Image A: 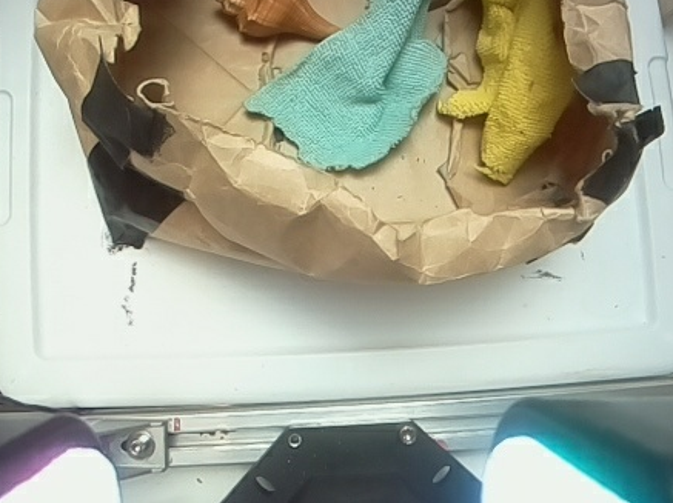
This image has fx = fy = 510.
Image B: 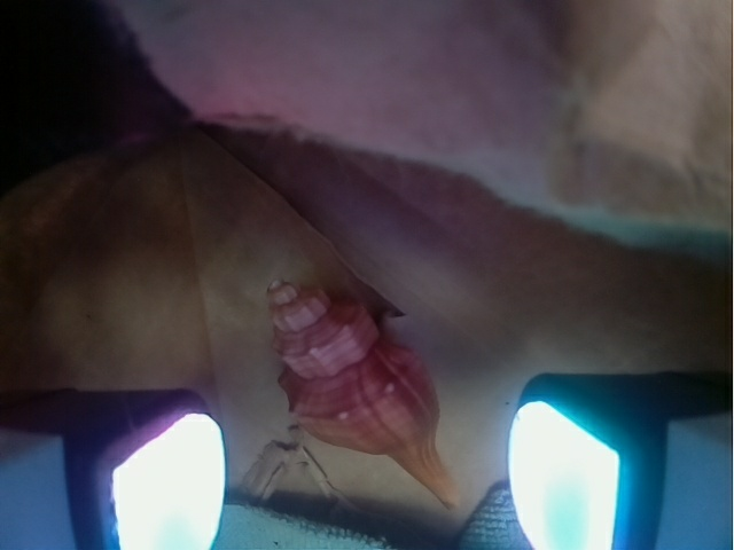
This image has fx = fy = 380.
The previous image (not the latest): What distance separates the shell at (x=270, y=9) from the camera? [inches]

11.0 inches.

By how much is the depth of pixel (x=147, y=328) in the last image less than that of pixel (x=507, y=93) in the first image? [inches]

6.7 inches.

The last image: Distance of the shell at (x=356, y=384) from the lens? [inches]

3.3 inches.

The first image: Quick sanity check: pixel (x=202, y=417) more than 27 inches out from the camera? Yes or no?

No.

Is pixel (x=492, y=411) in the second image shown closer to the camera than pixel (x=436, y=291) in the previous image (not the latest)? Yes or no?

Yes.

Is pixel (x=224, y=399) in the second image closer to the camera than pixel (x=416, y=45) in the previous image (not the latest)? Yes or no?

Yes.

